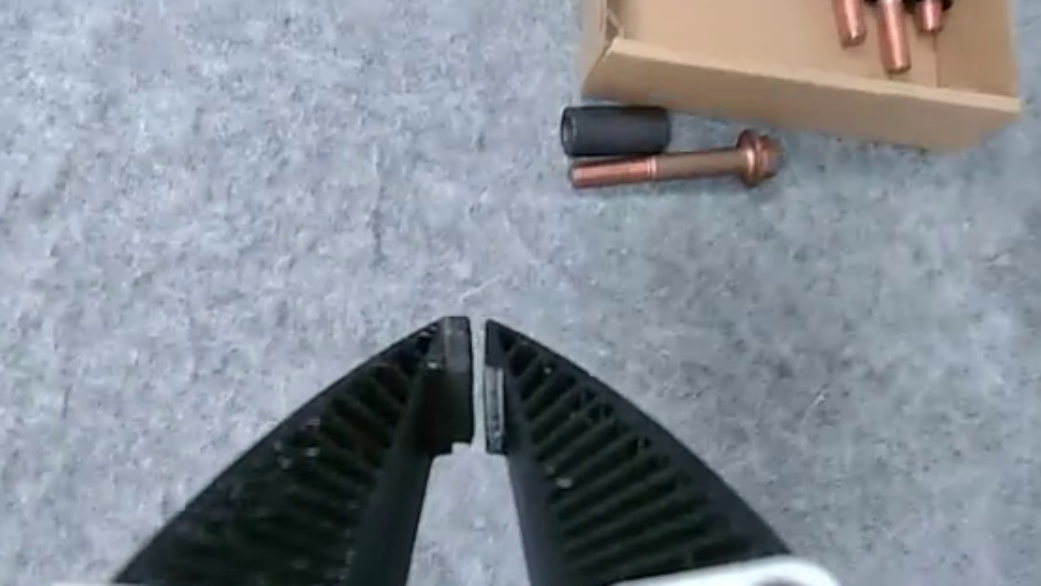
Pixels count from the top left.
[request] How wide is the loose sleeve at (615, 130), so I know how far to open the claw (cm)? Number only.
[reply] 1.8
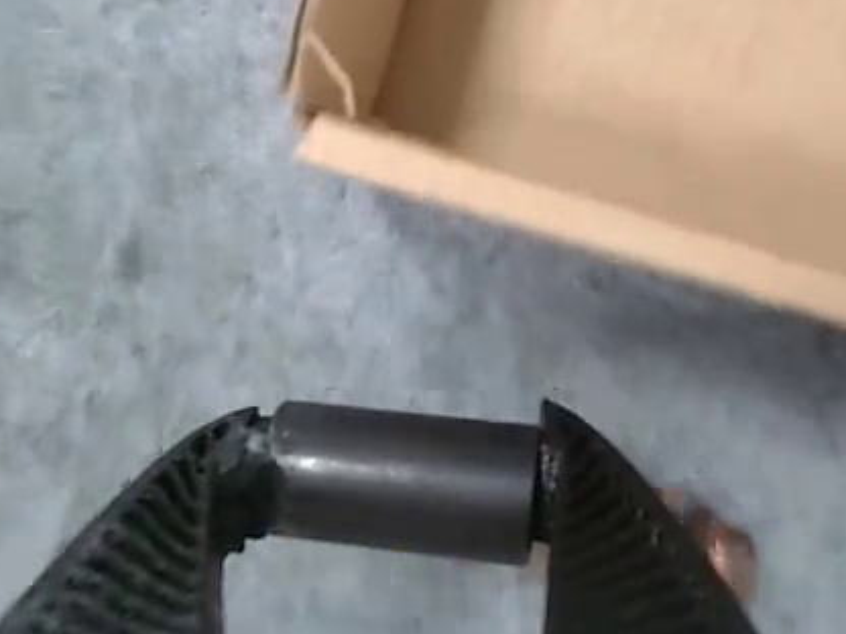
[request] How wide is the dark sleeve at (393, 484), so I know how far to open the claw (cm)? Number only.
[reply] 1.7
